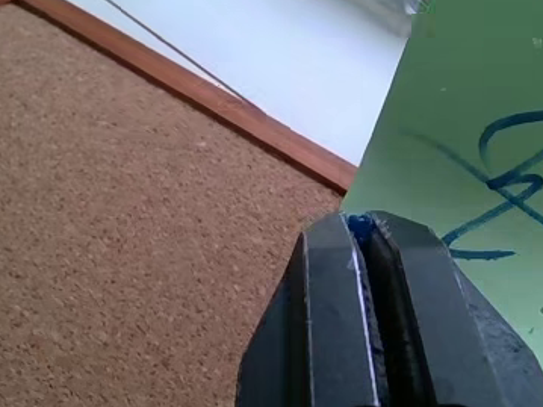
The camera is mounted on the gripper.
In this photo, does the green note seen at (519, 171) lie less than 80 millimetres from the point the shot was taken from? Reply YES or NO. NO.
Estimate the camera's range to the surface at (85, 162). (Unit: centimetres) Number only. 23.7
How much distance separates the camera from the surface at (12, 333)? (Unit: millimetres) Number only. 179
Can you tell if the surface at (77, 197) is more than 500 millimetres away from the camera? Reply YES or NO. NO.
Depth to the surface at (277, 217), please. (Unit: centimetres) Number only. 23.9
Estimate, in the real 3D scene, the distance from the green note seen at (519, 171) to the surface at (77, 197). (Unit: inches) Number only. 6.2
